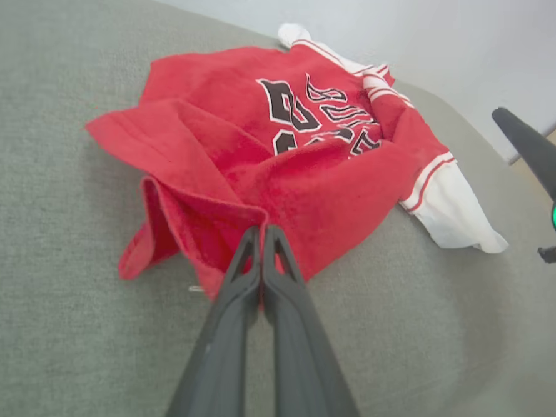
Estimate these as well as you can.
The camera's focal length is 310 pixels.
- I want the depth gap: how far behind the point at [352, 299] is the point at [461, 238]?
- ~7.9cm
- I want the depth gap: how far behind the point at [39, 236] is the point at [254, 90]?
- ~10.1cm
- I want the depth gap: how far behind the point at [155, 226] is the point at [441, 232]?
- ~13.8cm
